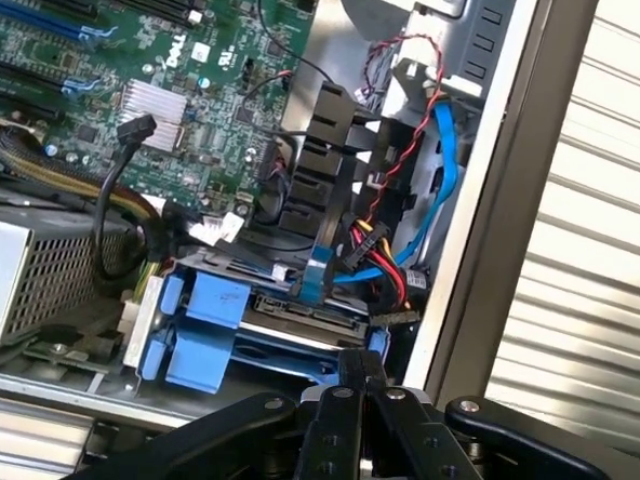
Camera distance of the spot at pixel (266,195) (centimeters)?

Maybe 34.6 cm.

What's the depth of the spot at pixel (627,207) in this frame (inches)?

About 16.1 in from the camera.

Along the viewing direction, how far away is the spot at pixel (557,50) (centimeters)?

The depth is 21.0 cm.

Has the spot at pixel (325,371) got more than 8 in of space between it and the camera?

yes

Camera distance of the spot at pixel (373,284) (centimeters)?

Around 26.5 cm.

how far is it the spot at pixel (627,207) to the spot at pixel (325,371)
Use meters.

roughly 0.357 m

